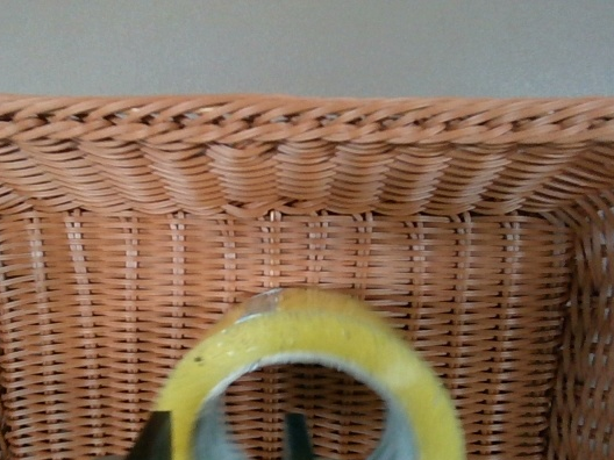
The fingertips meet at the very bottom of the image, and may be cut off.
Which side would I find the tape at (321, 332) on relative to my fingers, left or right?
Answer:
Right
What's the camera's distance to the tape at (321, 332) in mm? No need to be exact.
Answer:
~152 mm
